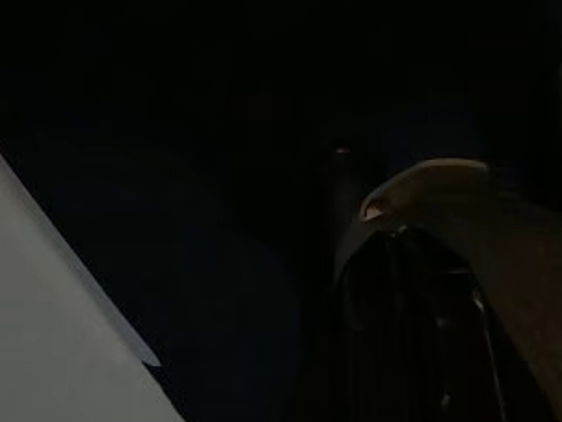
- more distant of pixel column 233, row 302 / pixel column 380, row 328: pixel column 233, row 302
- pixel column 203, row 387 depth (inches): 27.6
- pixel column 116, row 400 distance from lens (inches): 26.5
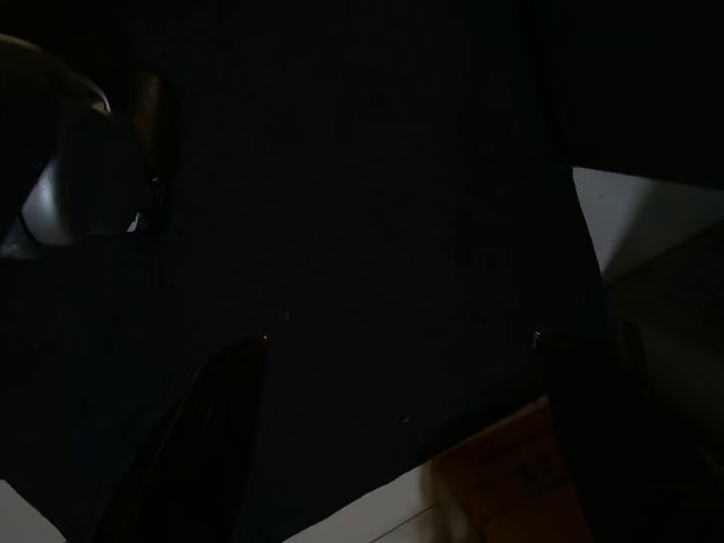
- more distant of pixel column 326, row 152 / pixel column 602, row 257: pixel column 602, row 257
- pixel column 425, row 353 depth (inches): 29.0
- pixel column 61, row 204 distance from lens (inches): 9.8
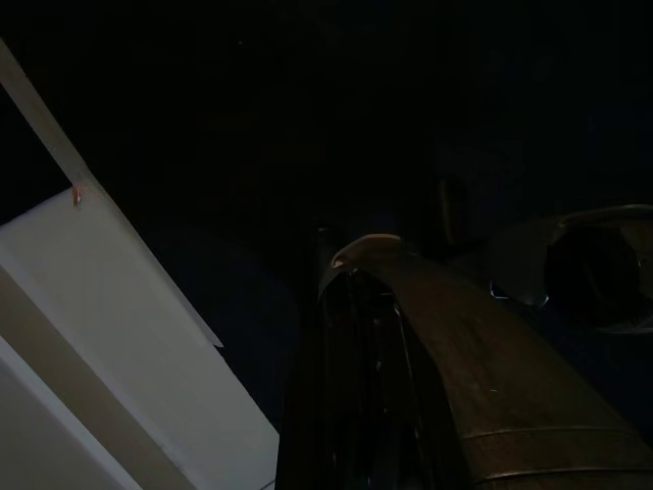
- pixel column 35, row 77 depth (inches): 20.6
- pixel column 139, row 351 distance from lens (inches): 24.0
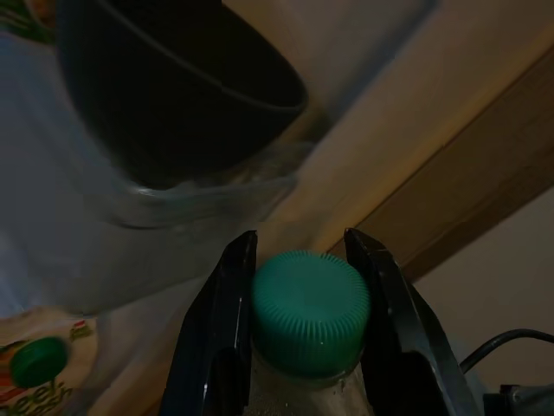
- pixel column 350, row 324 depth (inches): 2.9
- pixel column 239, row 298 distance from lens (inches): 3.1
